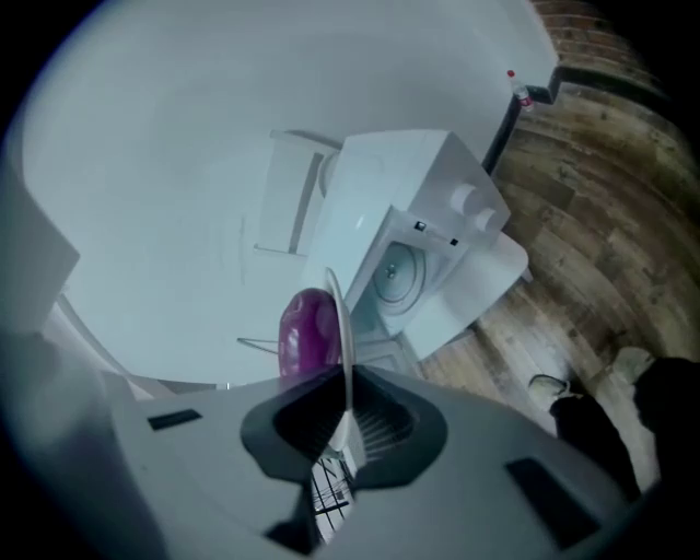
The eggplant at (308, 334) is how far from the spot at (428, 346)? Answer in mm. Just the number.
381
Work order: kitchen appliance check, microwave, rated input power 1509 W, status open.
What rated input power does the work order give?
1509 W
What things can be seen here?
A gripper, a plate, a purple eggplant, an open white microwave, a bottle with a red cap, a wire rack and someone's feet.
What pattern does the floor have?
Brown wood-plank grain
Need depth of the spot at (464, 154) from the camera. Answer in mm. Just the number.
125
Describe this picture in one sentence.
A gripper holds a pale plate edge-on beside a shiny purple eggplant, with an open white microwave ahead and a person's feet on the floor to the right.
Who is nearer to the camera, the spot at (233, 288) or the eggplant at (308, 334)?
eggplant at (308, 334)
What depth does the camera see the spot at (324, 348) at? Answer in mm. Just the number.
110
